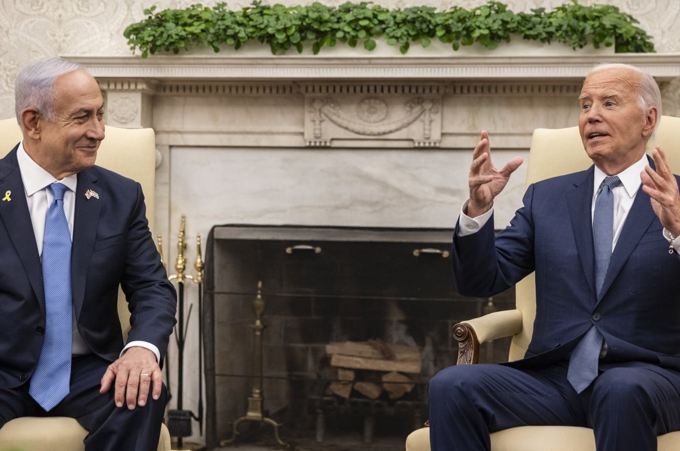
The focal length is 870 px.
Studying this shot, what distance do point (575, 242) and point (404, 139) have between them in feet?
5.08

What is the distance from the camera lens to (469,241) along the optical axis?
7.36 ft

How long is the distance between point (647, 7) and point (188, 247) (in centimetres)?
226

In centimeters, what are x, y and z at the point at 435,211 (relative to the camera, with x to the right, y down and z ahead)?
(42, -6, 382)

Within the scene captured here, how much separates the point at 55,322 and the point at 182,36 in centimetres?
169

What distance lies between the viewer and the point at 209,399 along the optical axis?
3.82 meters

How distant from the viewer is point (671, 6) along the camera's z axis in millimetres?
3754

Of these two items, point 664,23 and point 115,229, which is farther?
point 664,23

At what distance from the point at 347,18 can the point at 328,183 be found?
2.41 ft

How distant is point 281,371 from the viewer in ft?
12.8

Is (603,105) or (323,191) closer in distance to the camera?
(603,105)

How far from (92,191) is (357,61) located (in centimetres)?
153

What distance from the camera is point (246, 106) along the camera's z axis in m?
3.84

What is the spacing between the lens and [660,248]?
2199 millimetres

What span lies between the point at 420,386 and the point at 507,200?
0.88 metres

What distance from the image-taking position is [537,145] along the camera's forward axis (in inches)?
106

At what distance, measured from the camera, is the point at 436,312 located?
380 cm

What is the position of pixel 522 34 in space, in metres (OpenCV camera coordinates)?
(0.74, -0.77, 3.52)

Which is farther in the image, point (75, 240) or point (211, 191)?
point (211, 191)

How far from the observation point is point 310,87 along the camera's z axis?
3731mm

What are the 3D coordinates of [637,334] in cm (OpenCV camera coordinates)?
(74, 27, 218)
